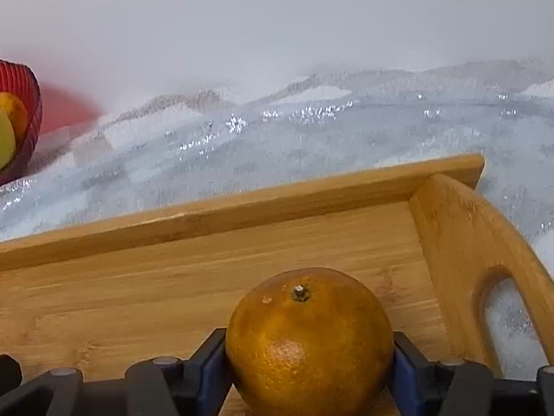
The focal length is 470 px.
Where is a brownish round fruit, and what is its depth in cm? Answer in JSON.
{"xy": [310, 336], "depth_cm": 11.5}
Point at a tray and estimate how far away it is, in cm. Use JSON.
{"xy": [100, 297], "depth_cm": 23.3}
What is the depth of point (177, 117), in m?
0.464
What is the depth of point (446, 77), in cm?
43.1
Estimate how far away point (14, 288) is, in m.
0.252
